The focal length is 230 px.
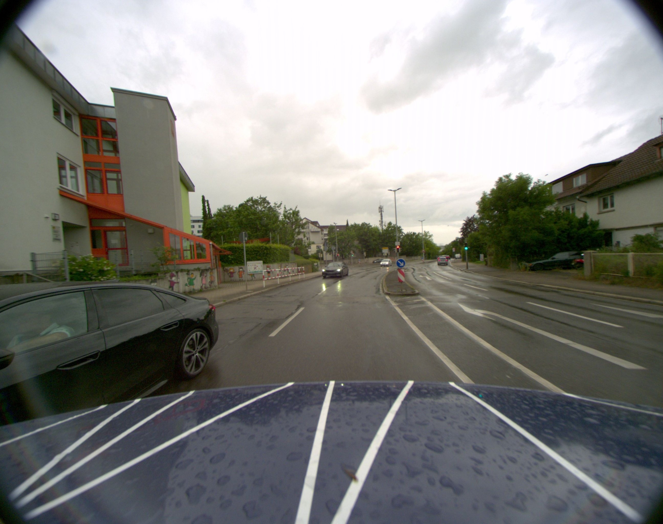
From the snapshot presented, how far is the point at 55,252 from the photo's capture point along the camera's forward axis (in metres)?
10.9

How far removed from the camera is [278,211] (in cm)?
4658

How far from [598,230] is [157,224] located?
3059 centimetres

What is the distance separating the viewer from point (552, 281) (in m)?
12.6

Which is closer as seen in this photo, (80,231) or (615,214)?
(80,231)

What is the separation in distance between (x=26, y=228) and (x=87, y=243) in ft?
13.2

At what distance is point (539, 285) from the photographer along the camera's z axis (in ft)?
40.2

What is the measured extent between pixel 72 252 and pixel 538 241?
105ft

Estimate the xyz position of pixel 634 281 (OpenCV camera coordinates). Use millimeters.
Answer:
(12934, 724, 9977)

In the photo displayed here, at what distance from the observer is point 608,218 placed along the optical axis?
17.9 meters

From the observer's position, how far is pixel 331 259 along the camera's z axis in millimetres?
73595

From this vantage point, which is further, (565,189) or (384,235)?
(384,235)

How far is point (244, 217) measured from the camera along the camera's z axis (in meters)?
42.8

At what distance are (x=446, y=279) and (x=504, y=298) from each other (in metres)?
8.00

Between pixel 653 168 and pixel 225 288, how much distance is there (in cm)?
2785

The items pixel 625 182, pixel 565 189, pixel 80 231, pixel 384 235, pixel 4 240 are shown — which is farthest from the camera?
pixel 384 235

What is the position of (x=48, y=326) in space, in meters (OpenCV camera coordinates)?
(-2.51, 0.54, 2.05)

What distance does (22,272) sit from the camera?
921 cm

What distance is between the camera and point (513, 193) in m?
19.0

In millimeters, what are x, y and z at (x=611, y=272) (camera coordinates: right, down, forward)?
(13534, 370, 11284)

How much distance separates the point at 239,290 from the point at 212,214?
4649 cm

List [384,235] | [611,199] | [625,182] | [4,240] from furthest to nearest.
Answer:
[384,235]
[611,199]
[625,182]
[4,240]

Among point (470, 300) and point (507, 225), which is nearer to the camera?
point (470, 300)
